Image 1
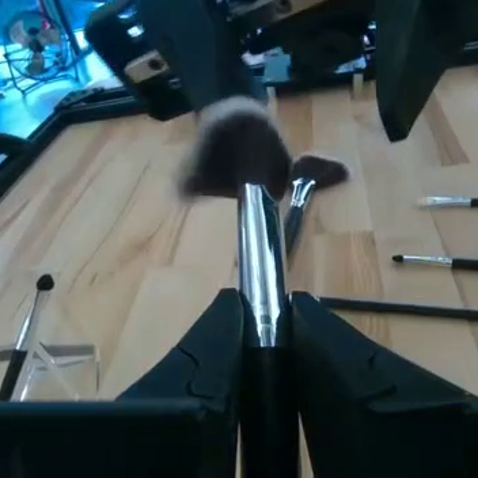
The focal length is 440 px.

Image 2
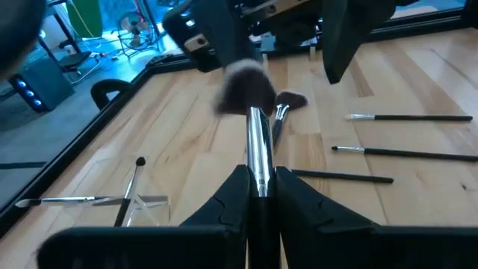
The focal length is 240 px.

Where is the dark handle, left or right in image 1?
Right.

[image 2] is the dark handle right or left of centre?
Right.

